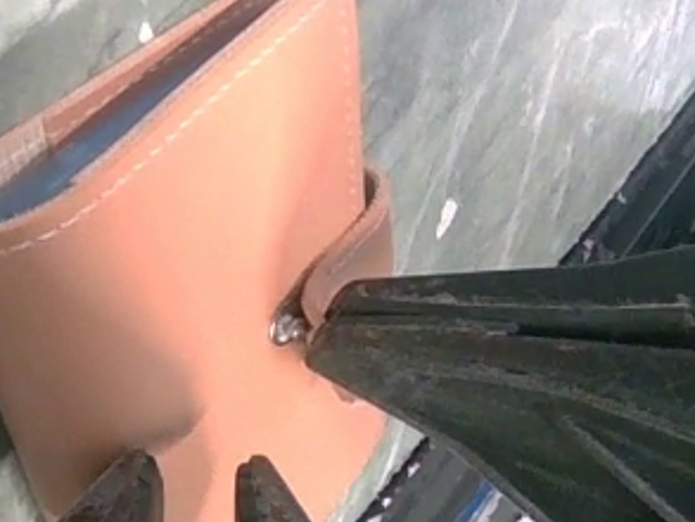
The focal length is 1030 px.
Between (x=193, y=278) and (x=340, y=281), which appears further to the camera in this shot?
(x=340, y=281)

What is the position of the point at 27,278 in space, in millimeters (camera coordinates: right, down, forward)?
(-37, 2, 115)

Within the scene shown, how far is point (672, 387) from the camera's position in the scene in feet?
0.426

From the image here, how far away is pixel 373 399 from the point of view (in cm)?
16.1

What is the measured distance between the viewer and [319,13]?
5.64 inches

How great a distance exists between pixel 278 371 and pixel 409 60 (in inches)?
3.03

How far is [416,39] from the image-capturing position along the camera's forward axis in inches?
8.32

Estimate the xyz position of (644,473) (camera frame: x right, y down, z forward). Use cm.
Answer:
(4.1, 3.0, 14.5)

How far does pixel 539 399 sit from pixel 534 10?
13.9cm

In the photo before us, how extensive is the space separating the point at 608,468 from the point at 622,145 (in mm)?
243

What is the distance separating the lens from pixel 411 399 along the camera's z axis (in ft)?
0.517

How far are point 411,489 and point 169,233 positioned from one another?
193 mm

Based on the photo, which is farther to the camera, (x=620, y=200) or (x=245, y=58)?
(x=620, y=200)

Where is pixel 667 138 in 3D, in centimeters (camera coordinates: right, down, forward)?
(12.2, -4.6, 41.7)

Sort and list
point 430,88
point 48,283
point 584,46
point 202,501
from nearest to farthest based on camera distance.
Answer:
point 48,283 → point 202,501 → point 430,88 → point 584,46

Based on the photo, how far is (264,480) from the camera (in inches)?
4.95

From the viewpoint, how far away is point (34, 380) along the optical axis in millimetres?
126

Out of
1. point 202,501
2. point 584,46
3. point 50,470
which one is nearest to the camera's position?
point 50,470

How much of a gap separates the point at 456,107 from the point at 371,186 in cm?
6.8

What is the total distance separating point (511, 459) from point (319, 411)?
0.037m

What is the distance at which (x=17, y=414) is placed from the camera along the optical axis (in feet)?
0.430

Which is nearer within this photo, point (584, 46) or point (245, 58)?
point (245, 58)

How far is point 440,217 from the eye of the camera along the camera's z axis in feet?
0.828
